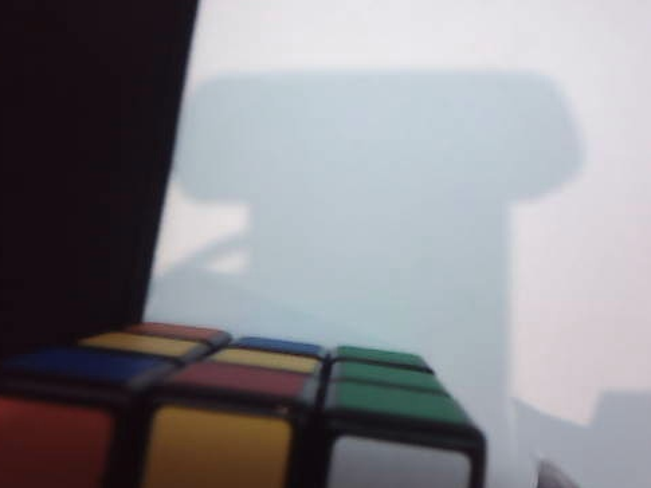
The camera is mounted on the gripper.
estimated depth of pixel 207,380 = 8.1 centimetres
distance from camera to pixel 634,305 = 12.9 centimetres
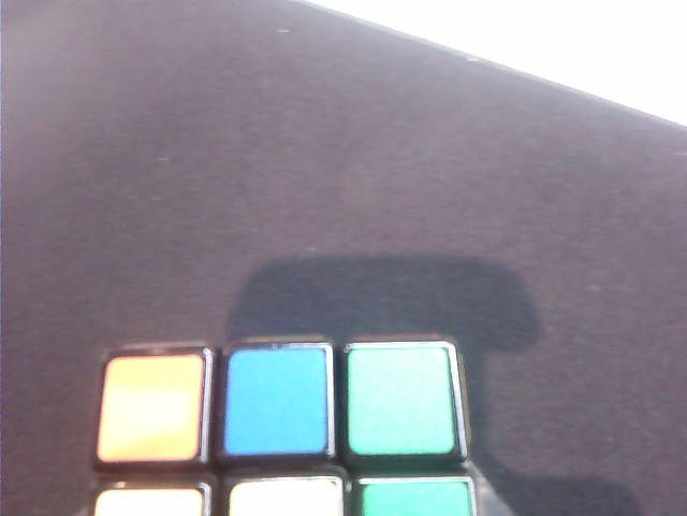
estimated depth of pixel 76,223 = 15.4 centimetres
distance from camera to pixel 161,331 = 14.1 centimetres
